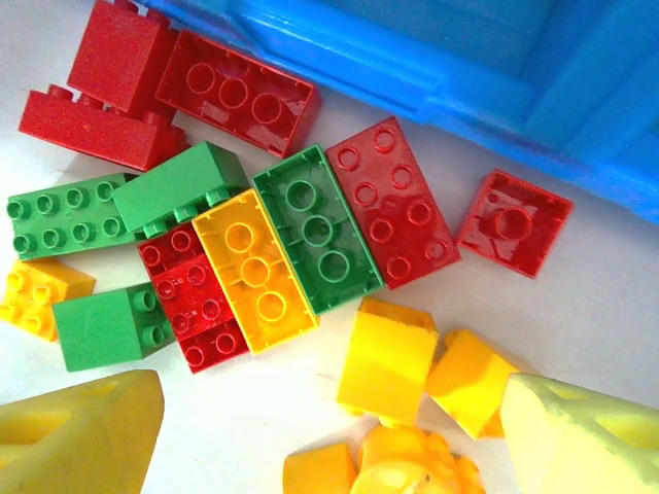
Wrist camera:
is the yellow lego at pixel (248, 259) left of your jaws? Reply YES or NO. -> YES
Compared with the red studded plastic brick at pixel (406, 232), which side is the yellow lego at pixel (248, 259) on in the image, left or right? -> left
